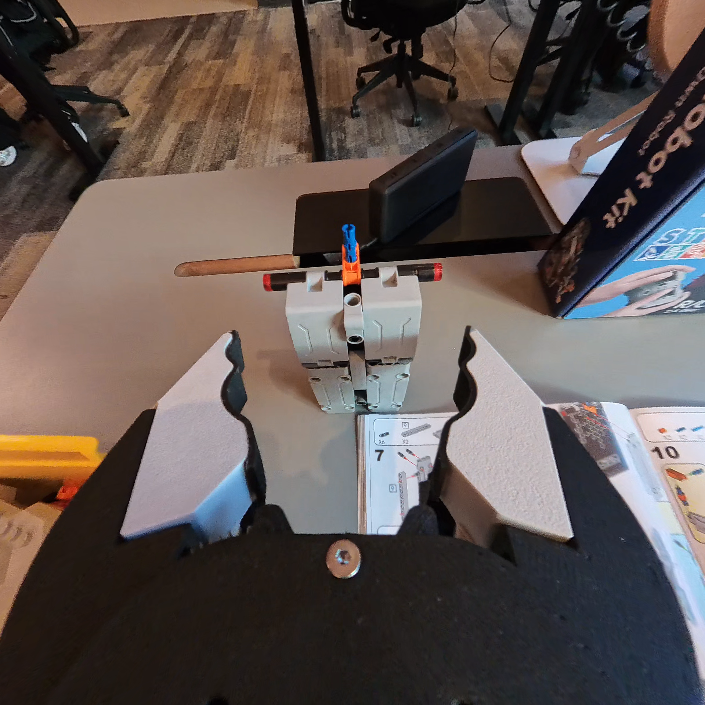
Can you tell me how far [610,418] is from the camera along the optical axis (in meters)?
0.18

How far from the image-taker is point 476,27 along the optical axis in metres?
2.43

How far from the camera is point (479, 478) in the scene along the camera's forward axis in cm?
6.7

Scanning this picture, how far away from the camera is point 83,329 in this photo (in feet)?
0.87

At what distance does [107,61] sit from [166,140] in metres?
1.66

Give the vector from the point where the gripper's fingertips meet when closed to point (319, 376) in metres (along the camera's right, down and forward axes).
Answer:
(-0.017, 0.027, 0.006)

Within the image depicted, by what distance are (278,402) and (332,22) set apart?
3.93 metres

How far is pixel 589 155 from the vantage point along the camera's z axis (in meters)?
0.30

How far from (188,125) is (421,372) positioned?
251.9 centimetres

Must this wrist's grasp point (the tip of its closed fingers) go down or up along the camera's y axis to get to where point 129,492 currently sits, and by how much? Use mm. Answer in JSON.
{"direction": "down", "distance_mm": 45}

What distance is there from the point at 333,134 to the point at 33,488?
2.09m

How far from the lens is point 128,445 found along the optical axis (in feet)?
0.25

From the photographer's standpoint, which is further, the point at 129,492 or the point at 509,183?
the point at 509,183

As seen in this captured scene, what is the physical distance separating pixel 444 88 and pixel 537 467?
263.6cm

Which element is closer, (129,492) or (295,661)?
(295,661)

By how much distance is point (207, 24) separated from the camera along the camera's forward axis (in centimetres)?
286.0

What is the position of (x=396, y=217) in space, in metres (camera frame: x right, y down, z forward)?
(0.040, -0.125, 0.272)

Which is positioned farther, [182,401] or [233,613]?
[182,401]

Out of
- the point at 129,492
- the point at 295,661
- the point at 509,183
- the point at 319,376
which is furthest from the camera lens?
the point at 509,183

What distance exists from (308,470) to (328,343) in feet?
0.35

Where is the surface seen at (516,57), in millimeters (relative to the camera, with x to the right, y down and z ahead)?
(1171, -2110, 2113)

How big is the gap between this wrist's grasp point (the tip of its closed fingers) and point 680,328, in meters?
0.27

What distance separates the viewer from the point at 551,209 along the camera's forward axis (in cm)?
30.5

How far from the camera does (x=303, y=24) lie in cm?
121.2

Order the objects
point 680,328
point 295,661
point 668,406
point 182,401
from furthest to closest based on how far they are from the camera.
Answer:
1. point 680,328
2. point 668,406
3. point 182,401
4. point 295,661

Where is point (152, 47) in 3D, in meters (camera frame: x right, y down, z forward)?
(-1.791, -2.730, 2.645)

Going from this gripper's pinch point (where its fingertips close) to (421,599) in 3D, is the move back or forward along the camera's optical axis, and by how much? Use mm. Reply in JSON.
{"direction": "back", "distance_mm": 107}
